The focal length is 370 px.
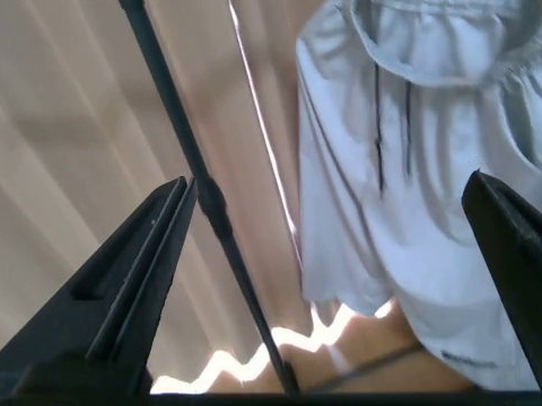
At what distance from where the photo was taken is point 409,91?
1.501ft

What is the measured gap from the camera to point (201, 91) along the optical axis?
61.0 centimetres

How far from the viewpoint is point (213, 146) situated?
0.671 metres

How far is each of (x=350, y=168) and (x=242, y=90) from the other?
0.736ft

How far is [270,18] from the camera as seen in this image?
0.567 meters

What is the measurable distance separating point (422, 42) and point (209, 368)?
39.07 inches

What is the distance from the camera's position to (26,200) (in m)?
0.651

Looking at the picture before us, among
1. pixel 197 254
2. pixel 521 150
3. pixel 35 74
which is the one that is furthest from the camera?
pixel 197 254

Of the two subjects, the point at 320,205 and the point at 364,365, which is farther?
the point at 364,365

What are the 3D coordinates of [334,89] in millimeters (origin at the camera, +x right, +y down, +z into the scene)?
(98, -173, 551)

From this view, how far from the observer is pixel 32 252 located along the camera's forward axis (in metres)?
0.711

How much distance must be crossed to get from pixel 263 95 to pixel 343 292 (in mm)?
463

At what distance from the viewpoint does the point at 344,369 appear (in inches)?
39.83

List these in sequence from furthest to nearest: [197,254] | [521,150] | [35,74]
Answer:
[197,254], [35,74], [521,150]

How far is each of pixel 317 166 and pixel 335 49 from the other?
190 millimetres

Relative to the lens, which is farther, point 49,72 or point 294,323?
point 294,323

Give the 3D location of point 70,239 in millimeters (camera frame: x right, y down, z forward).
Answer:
(-374, 69, 715)

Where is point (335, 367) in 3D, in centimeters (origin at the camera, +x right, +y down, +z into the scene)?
(18.5, 46.6, 102.2)

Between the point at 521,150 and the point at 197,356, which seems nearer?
the point at 521,150

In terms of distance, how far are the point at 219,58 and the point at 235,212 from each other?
311 millimetres

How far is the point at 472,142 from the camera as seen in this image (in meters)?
0.418

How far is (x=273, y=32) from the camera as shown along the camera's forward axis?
1.900 ft

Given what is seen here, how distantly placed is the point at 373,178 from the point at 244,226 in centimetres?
31.9
